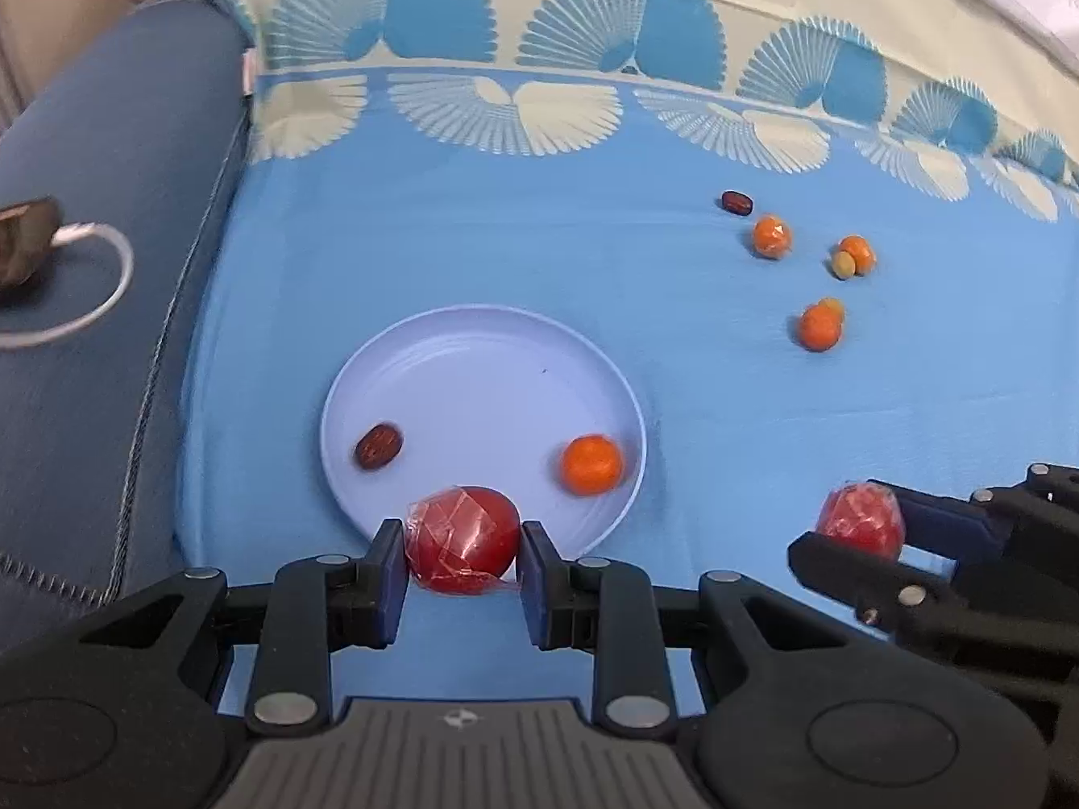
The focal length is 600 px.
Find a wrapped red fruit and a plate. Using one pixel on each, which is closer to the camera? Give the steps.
Wrapped red fruit: at (462, 536), depth ≈ 13.9 cm
Plate: at (483, 376), depth ≈ 41.1 cm
Compare the depths: 13.9 < 41.1
Closer to the camera: wrapped red fruit
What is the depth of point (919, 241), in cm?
54.6
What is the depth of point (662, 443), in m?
0.39
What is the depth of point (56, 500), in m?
0.24
